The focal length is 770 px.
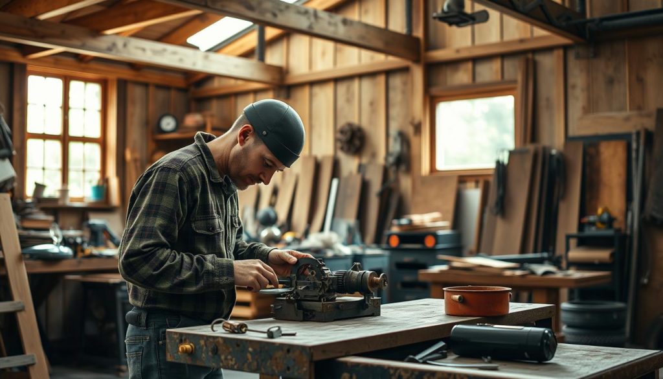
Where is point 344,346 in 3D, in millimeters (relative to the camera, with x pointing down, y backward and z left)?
(376, -1839, -32)

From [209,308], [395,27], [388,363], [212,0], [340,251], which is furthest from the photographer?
[395,27]

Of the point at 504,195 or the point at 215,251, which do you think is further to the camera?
the point at 504,195

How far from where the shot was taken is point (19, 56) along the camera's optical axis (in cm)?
809

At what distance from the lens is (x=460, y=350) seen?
6.72 feet

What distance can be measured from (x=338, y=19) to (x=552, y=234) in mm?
2786

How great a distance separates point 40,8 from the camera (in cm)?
658

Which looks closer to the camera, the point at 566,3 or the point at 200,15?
the point at 566,3

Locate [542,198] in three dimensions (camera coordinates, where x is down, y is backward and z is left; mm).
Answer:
(83, -7035, -1934)

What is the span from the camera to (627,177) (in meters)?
6.66

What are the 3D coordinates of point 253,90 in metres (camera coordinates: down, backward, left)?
(-1.21, -9.34, 0.95)

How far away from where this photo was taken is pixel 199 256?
7.22ft

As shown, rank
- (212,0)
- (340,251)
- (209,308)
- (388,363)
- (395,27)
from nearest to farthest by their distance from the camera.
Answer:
(388,363), (209,308), (212,0), (340,251), (395,27)

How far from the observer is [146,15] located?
688 cm

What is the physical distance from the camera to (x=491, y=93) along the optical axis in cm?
757

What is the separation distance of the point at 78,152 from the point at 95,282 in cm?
326

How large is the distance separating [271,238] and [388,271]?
117cm

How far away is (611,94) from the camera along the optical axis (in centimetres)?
686

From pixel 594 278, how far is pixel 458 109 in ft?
9.93

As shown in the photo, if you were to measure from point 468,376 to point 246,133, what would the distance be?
104 cm

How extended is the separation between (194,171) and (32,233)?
400cm

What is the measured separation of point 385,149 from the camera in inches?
322
